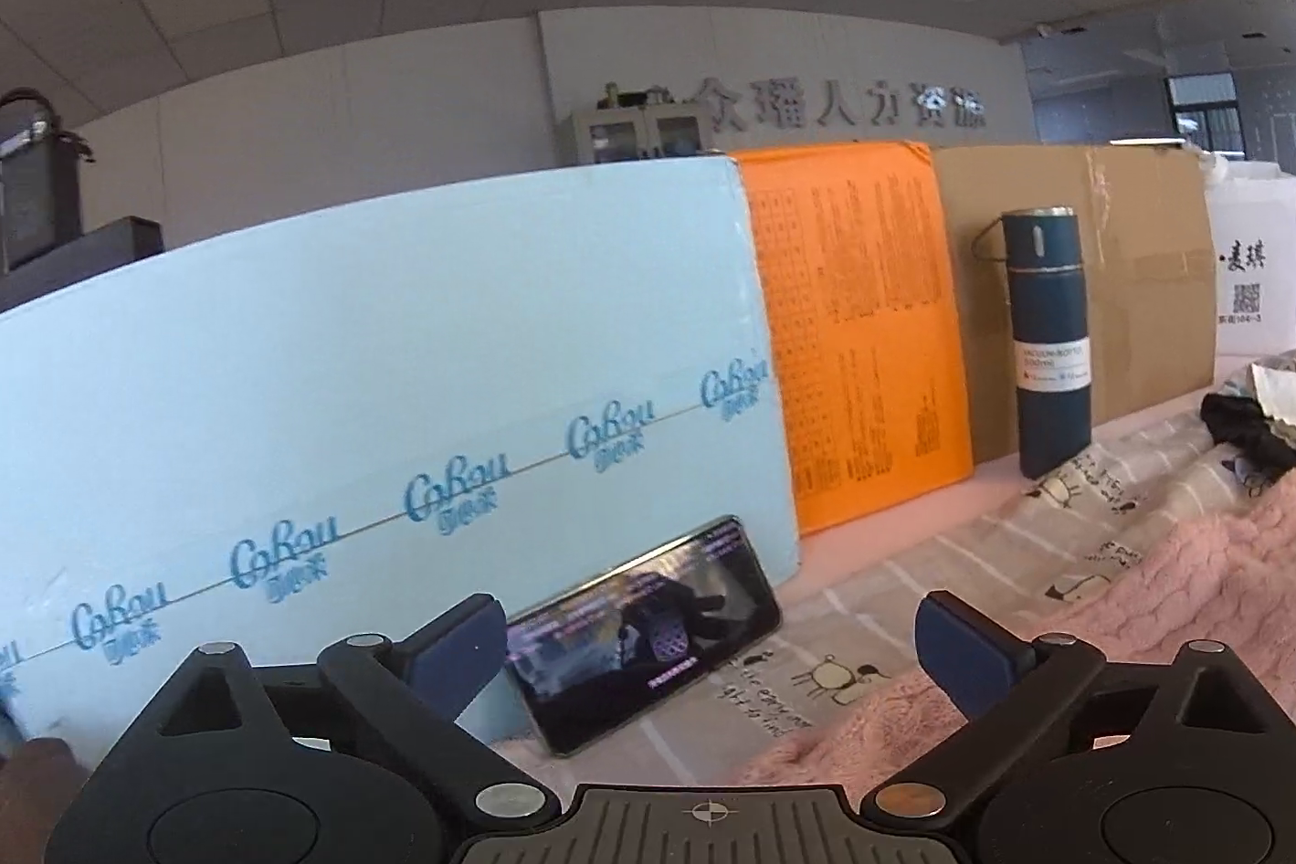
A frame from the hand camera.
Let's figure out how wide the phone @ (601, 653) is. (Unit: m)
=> 0.074 meters
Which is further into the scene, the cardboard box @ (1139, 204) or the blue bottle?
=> the cardboard box
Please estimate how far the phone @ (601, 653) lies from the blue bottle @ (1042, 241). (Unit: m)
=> 0.423 meters
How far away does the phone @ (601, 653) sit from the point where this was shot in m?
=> 0.334 meters
